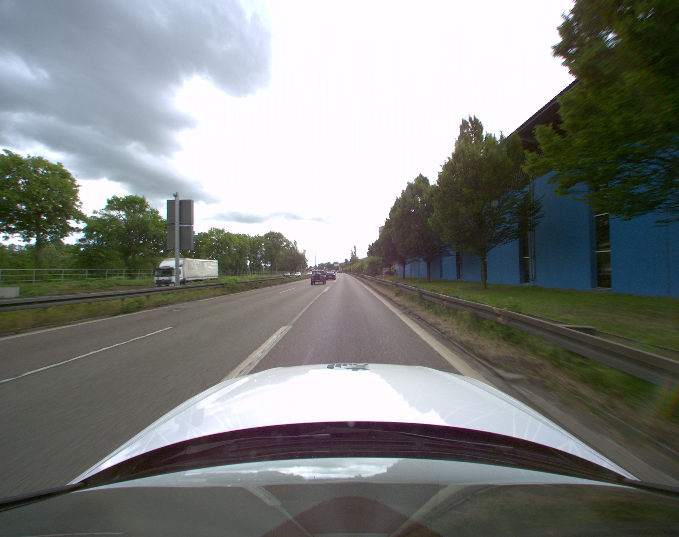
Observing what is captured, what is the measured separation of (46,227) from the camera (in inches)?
972

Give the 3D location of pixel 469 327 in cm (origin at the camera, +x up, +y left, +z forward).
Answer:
(-132, -277, 563)

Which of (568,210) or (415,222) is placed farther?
(415,222)

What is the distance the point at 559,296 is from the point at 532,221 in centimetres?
784

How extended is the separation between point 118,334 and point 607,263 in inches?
970

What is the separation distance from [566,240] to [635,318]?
530 inches

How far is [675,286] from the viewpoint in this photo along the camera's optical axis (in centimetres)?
1183

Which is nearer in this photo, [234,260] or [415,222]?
[415,222]

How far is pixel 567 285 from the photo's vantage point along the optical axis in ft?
58.0

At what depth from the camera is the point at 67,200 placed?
24623 mm

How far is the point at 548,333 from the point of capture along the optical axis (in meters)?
3.65

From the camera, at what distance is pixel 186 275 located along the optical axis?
29.8 meters

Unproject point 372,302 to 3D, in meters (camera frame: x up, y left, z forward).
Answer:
(-1.63, -1.31, 11.80)

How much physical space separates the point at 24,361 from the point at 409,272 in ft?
204

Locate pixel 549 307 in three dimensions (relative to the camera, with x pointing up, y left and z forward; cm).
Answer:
(-144, -747, 926)

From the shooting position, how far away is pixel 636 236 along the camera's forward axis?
1342 centimetres

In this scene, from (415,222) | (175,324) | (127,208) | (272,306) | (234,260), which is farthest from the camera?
(234,260)

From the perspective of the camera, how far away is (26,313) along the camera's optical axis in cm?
782

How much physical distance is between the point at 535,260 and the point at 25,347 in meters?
27.1

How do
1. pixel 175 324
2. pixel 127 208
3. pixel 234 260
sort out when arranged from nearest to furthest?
pixel 175 324 → pixel 127 208 → pixel 234 260

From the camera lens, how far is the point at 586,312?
26.1 ft

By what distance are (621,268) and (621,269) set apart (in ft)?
0.20
